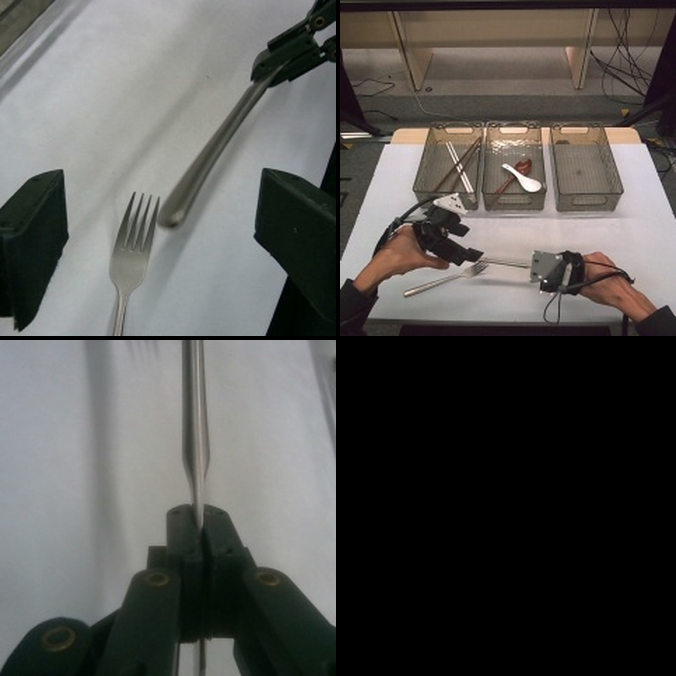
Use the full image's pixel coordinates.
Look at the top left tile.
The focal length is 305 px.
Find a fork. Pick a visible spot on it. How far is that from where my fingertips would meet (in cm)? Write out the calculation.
Where the fingertips would meet: at (164, 188), depth ≈ 11.4 cm
Fork: at (133, 245), depth ≈ 20.2 cm
Forward = object depth − fingertip depth = 20.2 − 11.4 = 8.8 cm
Right of the fingertips ≈ -1.3 cm
Down from the fingertips ≈ 4.4 cm
Straight-line distance = √(forward² + right² + down²) = √(8.8² + (-1.3)² + 4.4²) = 9.9 cm
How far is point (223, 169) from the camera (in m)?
0.231
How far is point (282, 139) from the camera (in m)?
0.248
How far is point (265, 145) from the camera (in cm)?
24.4
